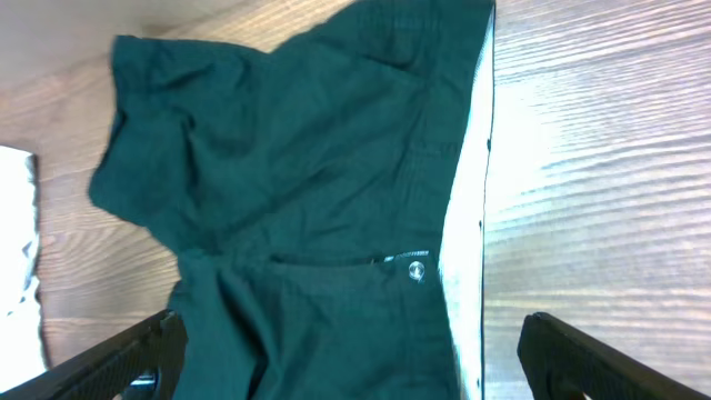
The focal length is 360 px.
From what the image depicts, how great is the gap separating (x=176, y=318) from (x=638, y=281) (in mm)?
362

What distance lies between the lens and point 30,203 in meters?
0.55

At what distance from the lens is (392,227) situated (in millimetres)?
358

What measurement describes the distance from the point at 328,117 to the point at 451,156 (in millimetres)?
129

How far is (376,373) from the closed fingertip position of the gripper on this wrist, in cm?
28.8

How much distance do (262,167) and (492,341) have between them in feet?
0.96

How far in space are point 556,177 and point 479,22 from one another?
0.16 m

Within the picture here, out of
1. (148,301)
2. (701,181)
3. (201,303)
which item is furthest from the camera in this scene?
(148,301)

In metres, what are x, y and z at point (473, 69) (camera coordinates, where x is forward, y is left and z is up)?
(0.347, -0.117, 0.125)

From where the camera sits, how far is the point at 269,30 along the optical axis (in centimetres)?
43.5

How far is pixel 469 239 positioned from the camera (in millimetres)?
351

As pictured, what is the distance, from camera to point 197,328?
402 mm

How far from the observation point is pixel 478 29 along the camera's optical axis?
1.136ft

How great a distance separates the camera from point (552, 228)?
1.075 ft

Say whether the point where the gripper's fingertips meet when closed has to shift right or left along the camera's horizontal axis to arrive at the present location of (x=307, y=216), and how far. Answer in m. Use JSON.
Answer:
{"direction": "left", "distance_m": 0.047}

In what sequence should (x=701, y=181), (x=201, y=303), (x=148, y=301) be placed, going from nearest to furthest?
(x=701, y=181) → (x=201, y=303) → (x=148, y=301)

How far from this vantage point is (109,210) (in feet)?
1.62

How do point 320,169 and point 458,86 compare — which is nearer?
point 458,86

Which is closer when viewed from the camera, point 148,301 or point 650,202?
point 650,202

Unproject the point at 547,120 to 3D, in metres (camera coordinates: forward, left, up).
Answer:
(0.333, -0.181, 0.072)

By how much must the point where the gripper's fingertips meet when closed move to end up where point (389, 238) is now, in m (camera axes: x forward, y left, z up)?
(0.264, -0.037, -0.005)

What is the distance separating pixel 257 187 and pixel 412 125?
0.598 feet

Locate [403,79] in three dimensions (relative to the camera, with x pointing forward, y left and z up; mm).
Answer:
(353, -51, 117)

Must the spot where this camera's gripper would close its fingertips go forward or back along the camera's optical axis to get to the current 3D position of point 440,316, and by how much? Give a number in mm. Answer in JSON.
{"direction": "forward", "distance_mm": 249}

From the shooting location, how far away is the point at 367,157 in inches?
14.32

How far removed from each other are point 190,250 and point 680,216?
0.48m

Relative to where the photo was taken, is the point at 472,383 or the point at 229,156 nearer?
the point at 472,383
